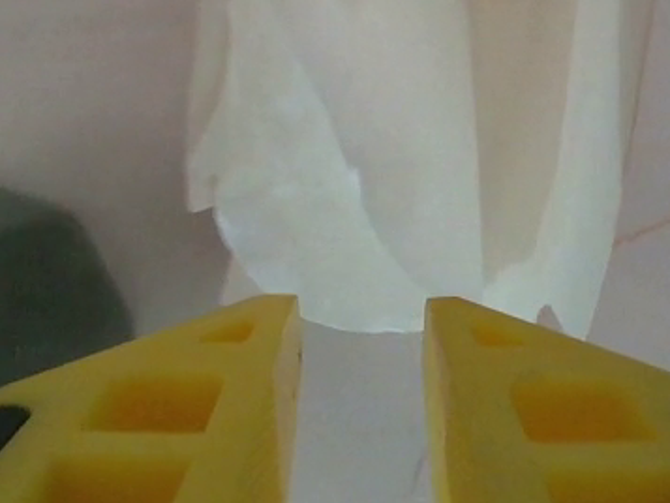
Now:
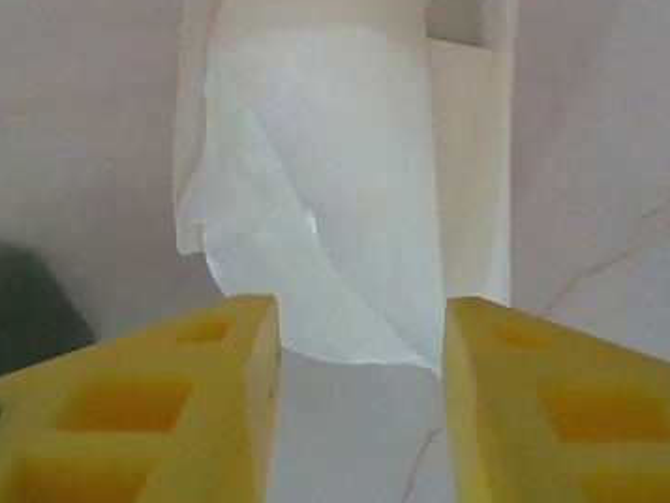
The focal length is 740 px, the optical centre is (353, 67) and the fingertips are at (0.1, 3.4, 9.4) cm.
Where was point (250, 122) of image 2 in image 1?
[283, 53]
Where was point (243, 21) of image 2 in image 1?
out of view
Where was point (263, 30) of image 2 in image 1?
out of view
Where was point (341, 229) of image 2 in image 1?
[384, 184]
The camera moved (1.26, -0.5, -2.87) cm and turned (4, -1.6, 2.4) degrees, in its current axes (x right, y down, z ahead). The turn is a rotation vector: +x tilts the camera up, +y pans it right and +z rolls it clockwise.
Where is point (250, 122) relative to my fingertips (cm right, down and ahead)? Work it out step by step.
Same point in image 1: (283, 53)
Lens distortion: small
Corrected for the turn = (283, 53) rotated by (-4, 1.6, -2.4) degrees = (304, 107)
Disparity in x = 304 - 250 = 54 px
Pixels from centre = 304 - 353 = -49 px
Depth = (focal length * move right - pixels from centre * move ahead) / disparity = (740 * 1.26 - (-49) * (-2.87)) / 54 = (932.4 - 140.63) / 54 = 791.77 / 54 = 14.7 cm
Right of the camera = (x - centre x) * depth / focal length = (250 - 353) * 14.7 / 740 = -2.0 cm
Down from the camera = (y - centre y) * depth / focal length = (122 - 67) * 14.7 / 740 = 1.1 cm
From the fingertips = (right, down, depth) - fingertips = (-2.0, 1.1, 14.7) - (0.1, 3.4, 9.4) = (-2.1, -2.3, 5.3) cm
Would the fingertips close on that exact spot? no
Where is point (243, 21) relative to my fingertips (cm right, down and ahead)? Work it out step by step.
Same point in image 1: out of view, so can't triangulate
Depth ≈ 14.1 cm
Right of the camera = (x - centre x) * depth / focal length = (243 - 353) * 14.1 / 740 = -2.1 cm
Down from the camera = (y - centre y) * depth / focal length = (21 - 67) * 14.1 / 740 = -0.9 cm
From the fingertips = (right, down, depth) - fingertips = (-2.1, -0.9, 14.1) - (0.1, 3.4, 9.4) = (-2.2, -4.3, 4.7) cm
Would the fingertips close on that exact spot? no
